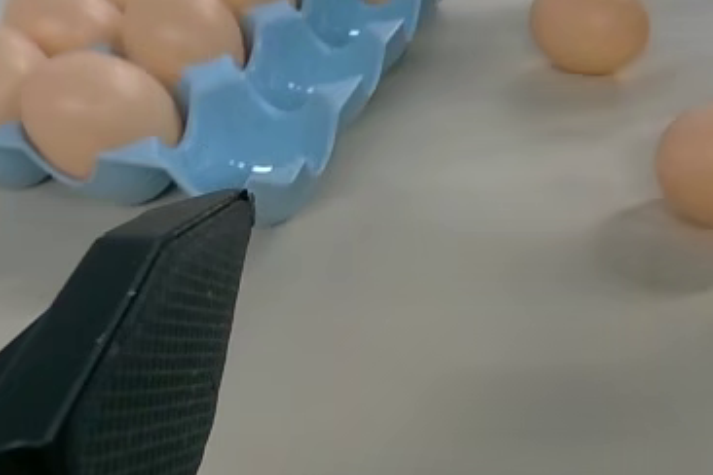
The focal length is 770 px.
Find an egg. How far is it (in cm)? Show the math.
Pixel: (92, 104)
Endpoints: (26, 135), (159, 84)
Span in the image = √((159 − 26)² + (135 − 84)²) = 142 px
True span ≈ 4.0 cm
Distance = focal length × true span ÷ span in the image = 770 × 4.0 ÷ 142 = 21.7 cm
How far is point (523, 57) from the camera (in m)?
0.329
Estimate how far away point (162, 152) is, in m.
0.219
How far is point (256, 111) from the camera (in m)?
0.239
